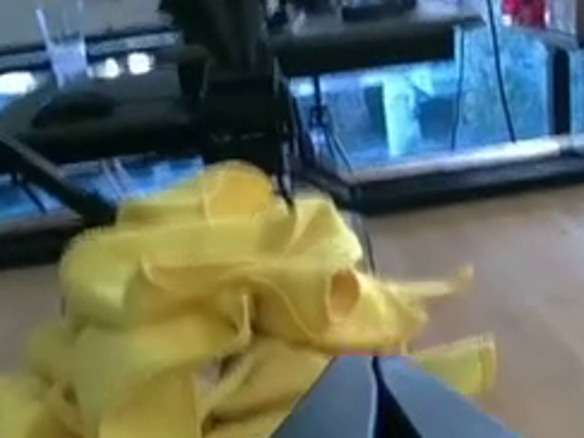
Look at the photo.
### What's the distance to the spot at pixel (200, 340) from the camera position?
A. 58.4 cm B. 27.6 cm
B

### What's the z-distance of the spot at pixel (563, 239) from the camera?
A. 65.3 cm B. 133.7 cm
A

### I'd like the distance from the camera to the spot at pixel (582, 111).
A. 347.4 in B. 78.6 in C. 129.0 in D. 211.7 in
C

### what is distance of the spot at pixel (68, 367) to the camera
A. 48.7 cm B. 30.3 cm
B

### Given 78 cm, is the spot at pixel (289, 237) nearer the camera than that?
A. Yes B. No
A

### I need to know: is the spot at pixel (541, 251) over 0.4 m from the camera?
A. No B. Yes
B

